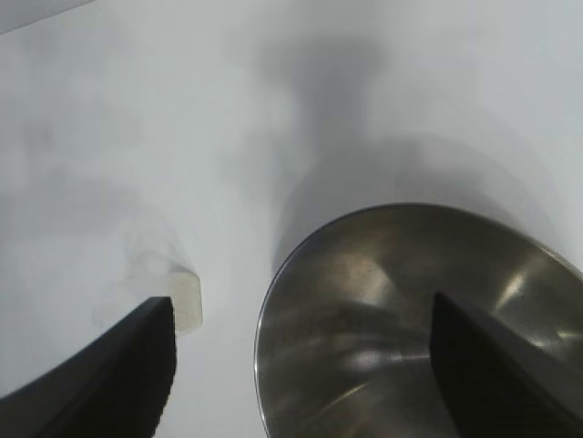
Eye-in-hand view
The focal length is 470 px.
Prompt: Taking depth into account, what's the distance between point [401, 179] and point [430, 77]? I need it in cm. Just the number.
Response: 7.1

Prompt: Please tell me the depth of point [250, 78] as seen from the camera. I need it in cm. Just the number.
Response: 38.7

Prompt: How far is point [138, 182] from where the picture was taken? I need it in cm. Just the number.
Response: 44.8

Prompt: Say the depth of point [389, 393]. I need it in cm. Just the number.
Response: 31.3

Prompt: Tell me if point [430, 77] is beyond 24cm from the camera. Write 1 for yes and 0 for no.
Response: 1

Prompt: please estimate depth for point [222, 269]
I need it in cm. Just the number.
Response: 39.5

